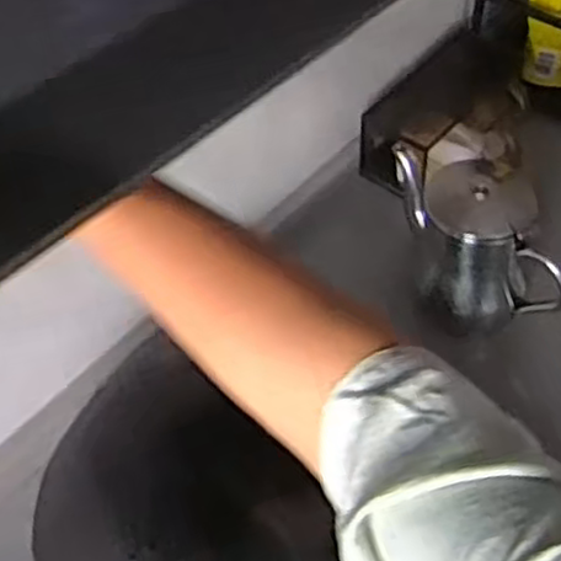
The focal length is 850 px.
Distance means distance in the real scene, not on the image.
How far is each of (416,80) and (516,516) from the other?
73.9 cm

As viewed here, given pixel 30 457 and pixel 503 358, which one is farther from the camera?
pixel 503 358

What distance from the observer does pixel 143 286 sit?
46.6cm

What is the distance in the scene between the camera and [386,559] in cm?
38.1

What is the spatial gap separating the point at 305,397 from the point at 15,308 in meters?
0.331

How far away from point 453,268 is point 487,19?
36.5 centimetres

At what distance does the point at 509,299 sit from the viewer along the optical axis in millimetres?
810

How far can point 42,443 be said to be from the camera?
73.8 centimetres

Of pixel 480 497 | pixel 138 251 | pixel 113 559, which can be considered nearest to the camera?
pixel 480 497

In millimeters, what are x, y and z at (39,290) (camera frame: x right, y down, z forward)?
(-188, 5, 702)

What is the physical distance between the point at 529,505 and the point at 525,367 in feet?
1.799

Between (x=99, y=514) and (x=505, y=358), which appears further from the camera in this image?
(x=505, y=358)

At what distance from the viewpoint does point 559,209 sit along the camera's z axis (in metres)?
1.675

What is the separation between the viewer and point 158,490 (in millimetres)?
588

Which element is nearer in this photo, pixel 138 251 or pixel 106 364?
pixel 138 251

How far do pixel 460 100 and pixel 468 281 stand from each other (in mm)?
307

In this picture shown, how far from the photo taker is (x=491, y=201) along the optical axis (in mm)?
755

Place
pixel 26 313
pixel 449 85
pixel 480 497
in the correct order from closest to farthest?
pixel 480 497, pixel 26 313, pixel 449 85

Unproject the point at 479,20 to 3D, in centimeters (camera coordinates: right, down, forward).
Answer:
(24.0, -31.3, 98.1)

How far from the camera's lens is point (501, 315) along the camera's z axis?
818 millimetres

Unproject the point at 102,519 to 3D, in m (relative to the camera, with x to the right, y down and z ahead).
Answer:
(-0.117, 0.156, 0.619)

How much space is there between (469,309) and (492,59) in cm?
35.2

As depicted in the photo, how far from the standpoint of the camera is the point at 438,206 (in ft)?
2.628
